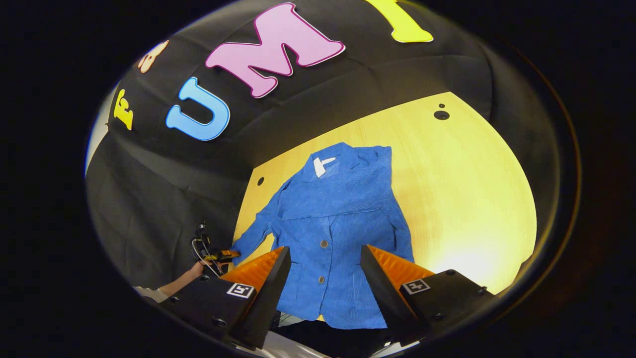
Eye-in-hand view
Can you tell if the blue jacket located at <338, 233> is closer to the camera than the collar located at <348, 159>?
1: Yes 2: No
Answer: 1
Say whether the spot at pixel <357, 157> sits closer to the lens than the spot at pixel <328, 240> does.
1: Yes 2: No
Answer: 2
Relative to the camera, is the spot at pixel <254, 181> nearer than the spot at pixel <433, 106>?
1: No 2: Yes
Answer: 1
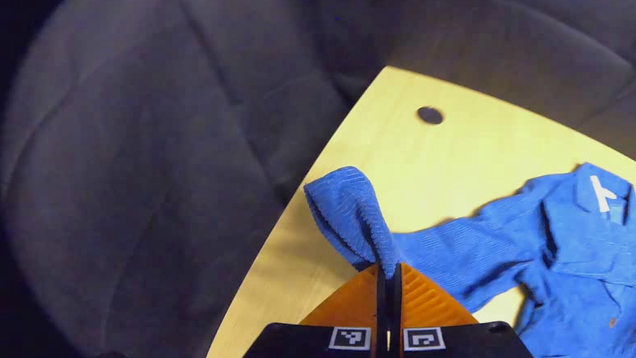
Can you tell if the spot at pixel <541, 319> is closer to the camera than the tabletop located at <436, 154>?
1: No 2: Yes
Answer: 2
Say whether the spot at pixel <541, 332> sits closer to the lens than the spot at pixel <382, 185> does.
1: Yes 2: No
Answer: 1
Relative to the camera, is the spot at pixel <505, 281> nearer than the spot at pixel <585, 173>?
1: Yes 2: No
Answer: 1
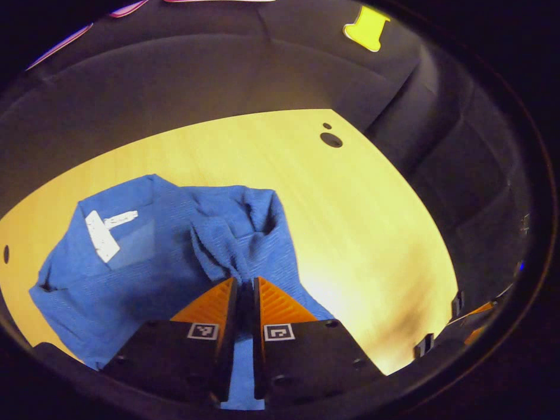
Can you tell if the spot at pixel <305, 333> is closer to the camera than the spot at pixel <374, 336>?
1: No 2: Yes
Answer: 2
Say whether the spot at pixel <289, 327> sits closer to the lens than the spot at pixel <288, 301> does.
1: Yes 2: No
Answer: 1
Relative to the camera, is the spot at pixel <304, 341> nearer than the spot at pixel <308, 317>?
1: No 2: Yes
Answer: 2
